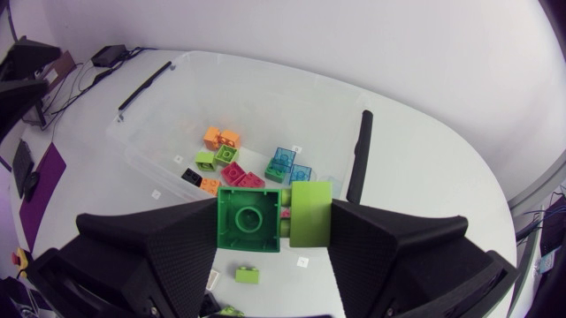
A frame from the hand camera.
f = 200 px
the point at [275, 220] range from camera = 10.4 cm.
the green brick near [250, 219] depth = 10.4 cm.
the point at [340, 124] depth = 25.6 cm.
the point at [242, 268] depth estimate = 23.7 cm.
